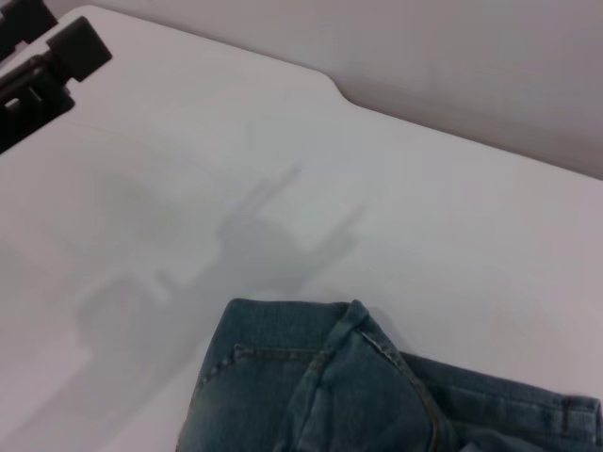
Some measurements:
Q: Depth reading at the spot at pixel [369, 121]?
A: 47.8 centimeters
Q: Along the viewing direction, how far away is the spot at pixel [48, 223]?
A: 49.1 centimeters
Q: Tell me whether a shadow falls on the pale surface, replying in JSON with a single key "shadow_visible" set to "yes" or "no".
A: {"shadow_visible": "yes"}
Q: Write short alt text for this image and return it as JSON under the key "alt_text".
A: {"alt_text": "Crumpled blue denim on a plain white surface, with part of a black gripper at the upper left and a soft shadow between them."}
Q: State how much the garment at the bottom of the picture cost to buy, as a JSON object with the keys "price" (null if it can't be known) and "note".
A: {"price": null, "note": "The photo doesn't show what it cost, so I can't tell."}
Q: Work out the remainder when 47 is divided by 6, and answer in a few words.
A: The remainder is 5.
